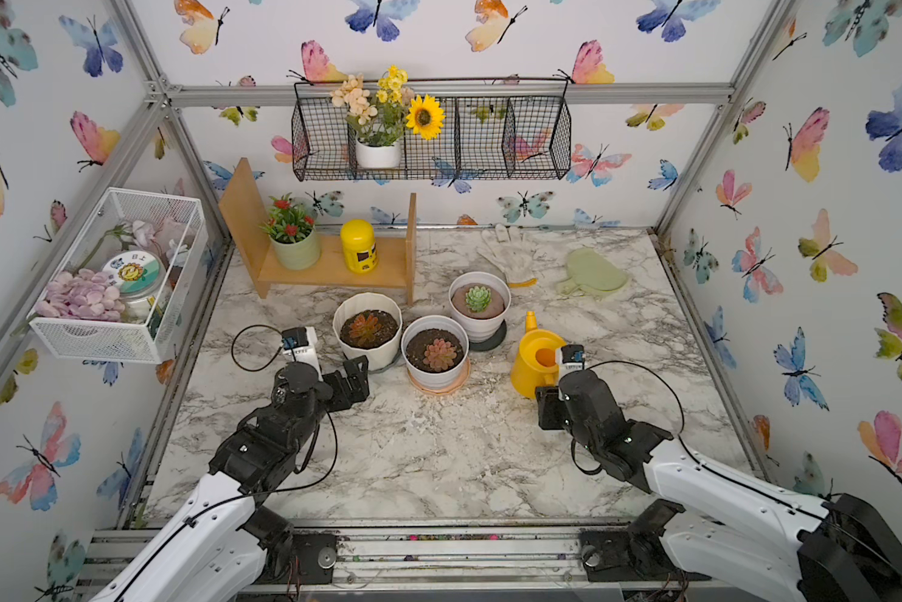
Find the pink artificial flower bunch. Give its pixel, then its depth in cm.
(74, 294), 59.5 cm
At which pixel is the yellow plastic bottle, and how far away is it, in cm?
(359, 242), 98.3 cm
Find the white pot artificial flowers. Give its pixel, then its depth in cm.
(380, 115), 87.6 cm
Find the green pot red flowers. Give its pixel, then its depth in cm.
(295, 244), 97.4 cm
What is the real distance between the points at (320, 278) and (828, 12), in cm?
104.4
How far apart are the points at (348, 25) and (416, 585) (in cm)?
99.1
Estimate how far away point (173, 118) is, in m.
0.976
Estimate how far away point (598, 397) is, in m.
0.650
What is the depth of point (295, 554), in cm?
75.3
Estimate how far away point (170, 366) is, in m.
1.026
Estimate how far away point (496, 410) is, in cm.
92.1
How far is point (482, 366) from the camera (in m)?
0.978
